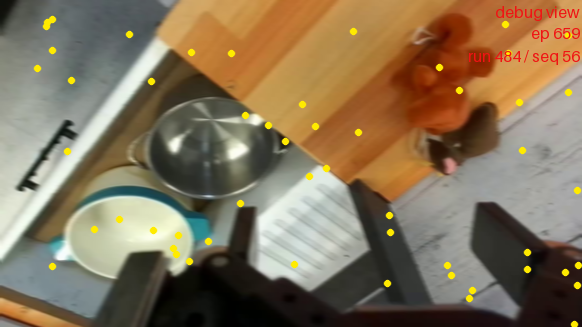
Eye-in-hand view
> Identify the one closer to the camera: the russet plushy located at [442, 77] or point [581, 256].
point [581, 256]
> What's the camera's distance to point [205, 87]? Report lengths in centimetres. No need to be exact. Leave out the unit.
36
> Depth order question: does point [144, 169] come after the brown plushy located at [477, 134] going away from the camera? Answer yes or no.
yes
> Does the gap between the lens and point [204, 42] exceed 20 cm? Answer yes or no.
yes
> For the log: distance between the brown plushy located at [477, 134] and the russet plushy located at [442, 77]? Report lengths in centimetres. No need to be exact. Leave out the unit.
6
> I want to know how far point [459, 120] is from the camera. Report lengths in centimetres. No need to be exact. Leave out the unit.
27
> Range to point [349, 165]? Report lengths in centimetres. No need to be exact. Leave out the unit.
34
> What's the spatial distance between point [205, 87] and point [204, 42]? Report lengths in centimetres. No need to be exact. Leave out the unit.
8
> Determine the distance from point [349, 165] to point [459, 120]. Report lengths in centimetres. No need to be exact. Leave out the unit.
10
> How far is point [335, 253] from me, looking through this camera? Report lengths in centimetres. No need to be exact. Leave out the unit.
41
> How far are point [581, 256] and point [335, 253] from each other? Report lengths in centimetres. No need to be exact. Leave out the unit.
31
